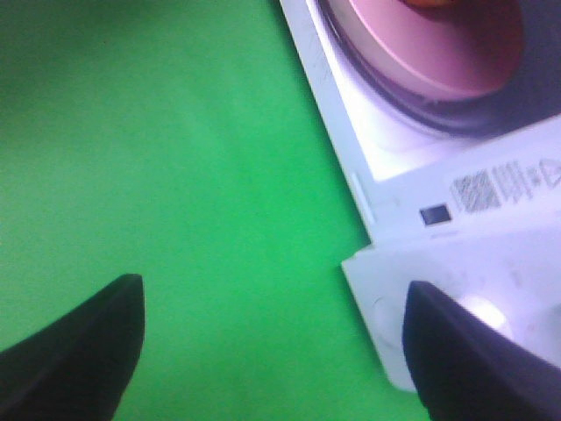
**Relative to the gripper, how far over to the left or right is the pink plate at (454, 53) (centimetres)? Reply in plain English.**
The side-to-side move that centers the gripper on the pink plate is 13.3 centimeters to the right.

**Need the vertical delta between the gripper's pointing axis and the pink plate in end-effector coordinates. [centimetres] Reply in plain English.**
Viewed through the wrist-mounted camera, the pink plate is displaced vertically from the gripper's boresight by 5.3 centimeters up.

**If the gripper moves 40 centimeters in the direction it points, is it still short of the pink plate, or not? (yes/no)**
No.

